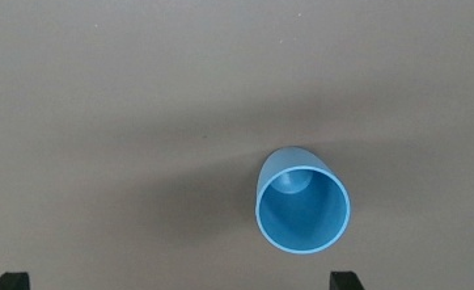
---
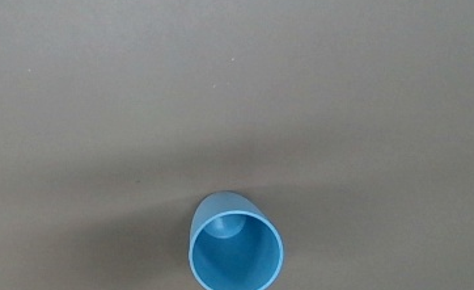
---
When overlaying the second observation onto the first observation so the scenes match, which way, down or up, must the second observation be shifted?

up

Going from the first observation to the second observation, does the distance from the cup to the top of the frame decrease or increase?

increase

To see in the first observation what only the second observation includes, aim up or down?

up

